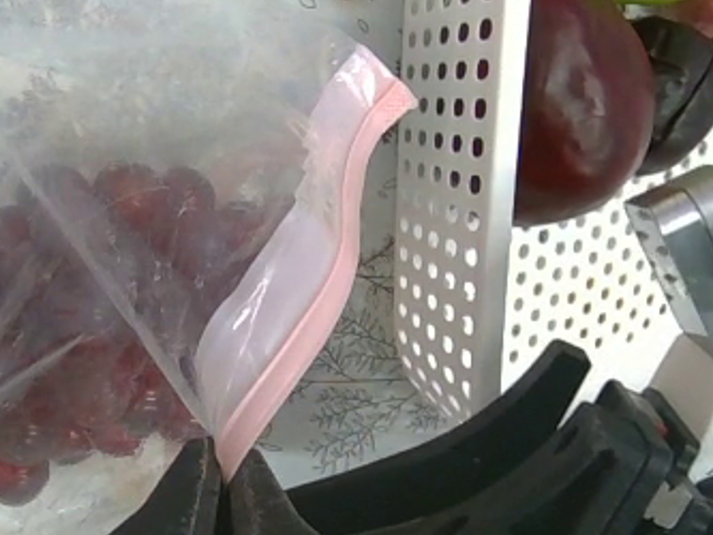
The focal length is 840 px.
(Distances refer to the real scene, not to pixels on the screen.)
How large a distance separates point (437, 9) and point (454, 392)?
13.0cm

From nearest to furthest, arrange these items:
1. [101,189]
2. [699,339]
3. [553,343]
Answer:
1. [699,339]
2. [553,343]
3. [101,189]

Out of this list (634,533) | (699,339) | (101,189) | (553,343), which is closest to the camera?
(634,533)

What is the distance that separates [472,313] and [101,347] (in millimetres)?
121

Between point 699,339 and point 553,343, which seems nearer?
point 699,339

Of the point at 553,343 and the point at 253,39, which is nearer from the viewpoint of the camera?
the point at 553,343

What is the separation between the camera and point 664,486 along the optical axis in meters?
0.18

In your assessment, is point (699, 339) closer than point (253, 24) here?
Yes

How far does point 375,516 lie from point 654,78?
19.8cm

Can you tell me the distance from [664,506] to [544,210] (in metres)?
0.14

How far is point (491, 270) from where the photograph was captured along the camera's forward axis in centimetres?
26.3

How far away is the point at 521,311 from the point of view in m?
0.39

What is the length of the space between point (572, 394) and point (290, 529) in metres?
0.17

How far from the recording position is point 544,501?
0.18m

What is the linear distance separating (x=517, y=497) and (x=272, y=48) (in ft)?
0.61

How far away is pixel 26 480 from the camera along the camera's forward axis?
272 mm

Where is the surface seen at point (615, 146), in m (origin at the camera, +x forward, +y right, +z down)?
(0.296, 0.084, -0.039)

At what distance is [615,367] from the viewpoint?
0.43 m

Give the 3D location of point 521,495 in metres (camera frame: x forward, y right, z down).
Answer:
(0.188, 0.036, 0.050)

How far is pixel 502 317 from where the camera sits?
0.880 ft

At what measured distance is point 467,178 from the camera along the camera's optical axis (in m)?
0.28

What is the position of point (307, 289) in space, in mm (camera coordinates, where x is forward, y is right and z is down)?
(149, -9, 4)

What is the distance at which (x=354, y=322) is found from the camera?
34.5cm
